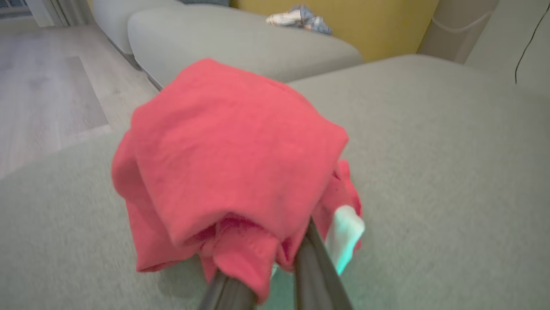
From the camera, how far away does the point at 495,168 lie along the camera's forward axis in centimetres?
23.8

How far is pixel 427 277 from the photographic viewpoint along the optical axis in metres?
0.15

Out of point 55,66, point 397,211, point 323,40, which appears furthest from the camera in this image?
point 55,66

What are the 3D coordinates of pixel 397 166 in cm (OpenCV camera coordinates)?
(13.3, 1.2, 23.1)

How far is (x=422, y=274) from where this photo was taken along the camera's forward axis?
150mm

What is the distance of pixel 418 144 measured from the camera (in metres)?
0.26

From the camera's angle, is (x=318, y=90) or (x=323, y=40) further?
(x=323, y=40)

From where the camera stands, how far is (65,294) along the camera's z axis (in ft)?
0.46

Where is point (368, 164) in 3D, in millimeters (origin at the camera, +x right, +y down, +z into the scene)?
(102, 10, 231)

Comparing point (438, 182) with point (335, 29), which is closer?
point (438, 182)

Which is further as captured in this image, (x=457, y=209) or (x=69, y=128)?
(x=69, y=128)

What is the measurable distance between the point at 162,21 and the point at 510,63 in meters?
1.48

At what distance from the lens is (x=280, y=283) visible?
0.14 metres

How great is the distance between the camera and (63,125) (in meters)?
0.91

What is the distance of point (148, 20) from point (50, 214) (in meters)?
1.11

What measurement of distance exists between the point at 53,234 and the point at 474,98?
603 millimetres

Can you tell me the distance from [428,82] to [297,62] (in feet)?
1.01

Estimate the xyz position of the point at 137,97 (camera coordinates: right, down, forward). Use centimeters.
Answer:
(-71.4, -29.9, 110.0)

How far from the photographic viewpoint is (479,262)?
0.520 ft

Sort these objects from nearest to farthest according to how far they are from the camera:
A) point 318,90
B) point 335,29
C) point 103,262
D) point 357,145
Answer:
1. point 103,262
2. point 357,145
3. point 318,90
4. point 335,29

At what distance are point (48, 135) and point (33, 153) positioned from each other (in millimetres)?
116

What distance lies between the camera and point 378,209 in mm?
189

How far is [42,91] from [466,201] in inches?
71.60
